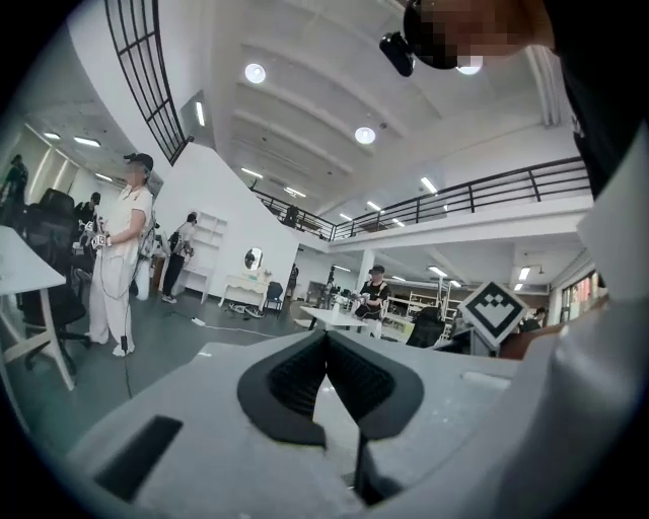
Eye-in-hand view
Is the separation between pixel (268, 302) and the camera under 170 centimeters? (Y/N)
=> N
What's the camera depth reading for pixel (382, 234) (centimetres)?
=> 396
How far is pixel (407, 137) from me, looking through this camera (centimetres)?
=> 403
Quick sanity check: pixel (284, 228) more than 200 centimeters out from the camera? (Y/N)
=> Y
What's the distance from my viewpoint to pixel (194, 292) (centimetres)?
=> 304
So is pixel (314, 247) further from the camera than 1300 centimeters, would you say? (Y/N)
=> N
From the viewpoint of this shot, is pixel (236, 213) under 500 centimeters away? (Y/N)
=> Y
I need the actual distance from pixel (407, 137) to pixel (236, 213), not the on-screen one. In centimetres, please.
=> 578
